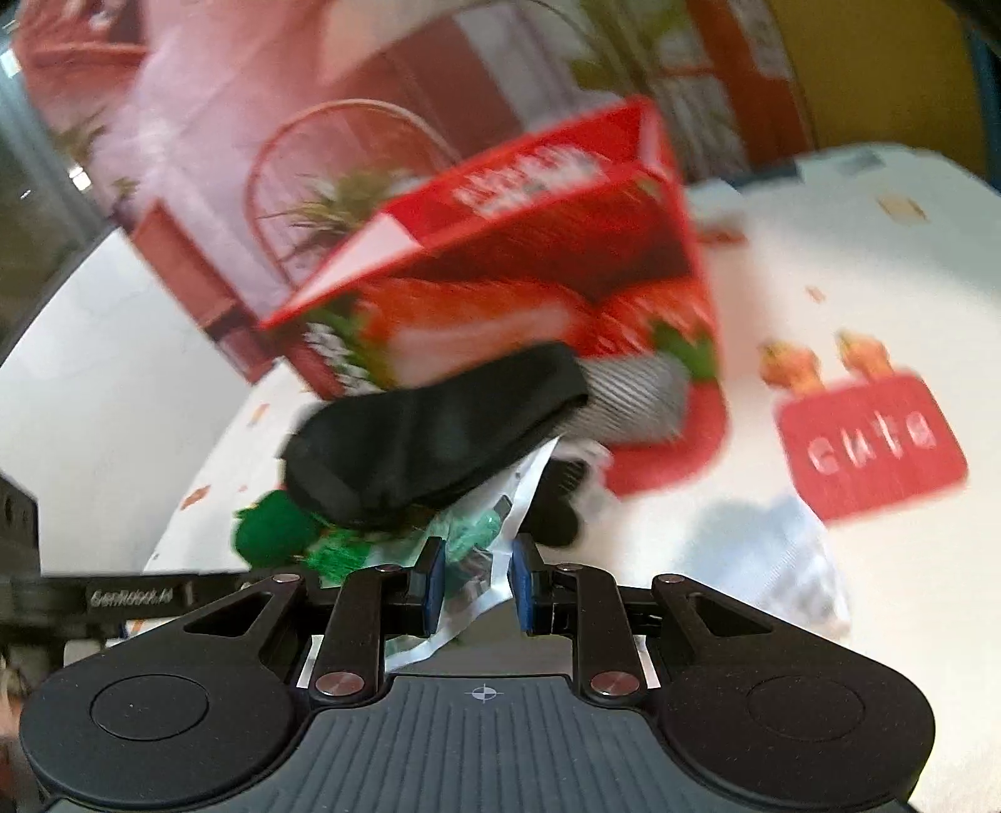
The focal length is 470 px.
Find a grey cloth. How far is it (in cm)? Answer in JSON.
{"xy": [637, 402], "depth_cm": 21.3}
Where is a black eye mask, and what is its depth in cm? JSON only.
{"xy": [366, 458], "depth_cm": 28.5}
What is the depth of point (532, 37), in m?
0.439
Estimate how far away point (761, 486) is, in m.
0.187
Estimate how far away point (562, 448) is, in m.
0.251
